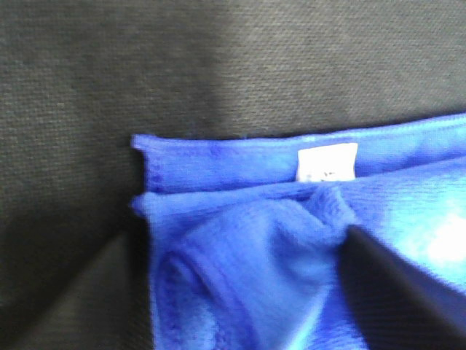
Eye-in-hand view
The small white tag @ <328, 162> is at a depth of 13.3cm.
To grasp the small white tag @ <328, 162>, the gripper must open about 1.3cm.
